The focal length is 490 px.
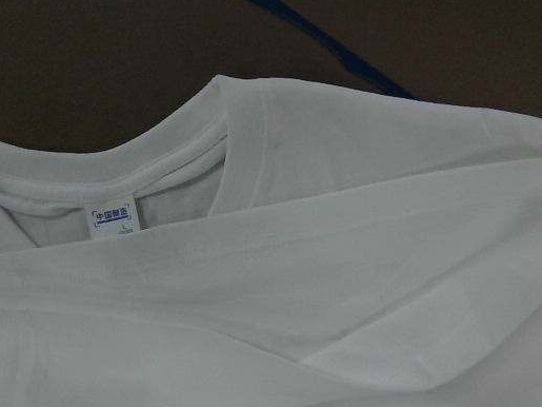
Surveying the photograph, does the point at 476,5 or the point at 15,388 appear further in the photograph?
the point at 15,388

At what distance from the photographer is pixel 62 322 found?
296 millimetres

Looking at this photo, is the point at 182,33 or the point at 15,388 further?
the point at 15,388

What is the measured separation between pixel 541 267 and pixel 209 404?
207 mm

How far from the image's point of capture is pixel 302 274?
27.5 cm

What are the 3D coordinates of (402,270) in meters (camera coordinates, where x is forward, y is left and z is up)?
(0.273, -0.074, -0.038)

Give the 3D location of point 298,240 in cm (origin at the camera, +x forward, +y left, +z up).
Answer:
(27.3, -1.5, -2.1)

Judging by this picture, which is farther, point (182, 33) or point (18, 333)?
point (18, 333)

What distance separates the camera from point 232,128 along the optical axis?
27.0 cm

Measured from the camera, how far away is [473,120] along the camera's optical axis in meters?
0.26

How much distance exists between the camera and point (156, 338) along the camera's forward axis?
0.29m

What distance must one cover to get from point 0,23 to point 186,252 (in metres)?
0.17

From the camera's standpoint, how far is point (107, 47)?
0.27 metres

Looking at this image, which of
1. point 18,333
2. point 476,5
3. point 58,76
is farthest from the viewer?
point 18,333

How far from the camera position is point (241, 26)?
26.5 centimetres

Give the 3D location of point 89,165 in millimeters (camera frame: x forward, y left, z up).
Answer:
(280, 104, 22)

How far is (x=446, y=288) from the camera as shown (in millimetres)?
273

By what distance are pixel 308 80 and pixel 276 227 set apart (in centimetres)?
8.2

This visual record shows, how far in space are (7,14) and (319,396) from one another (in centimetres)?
28.3

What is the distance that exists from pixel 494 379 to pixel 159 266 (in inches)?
8.11

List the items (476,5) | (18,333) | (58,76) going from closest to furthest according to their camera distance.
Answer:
(476,5)
(58,76)
(18,333)

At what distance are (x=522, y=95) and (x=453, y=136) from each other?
42mm

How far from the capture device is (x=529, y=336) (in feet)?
0.91
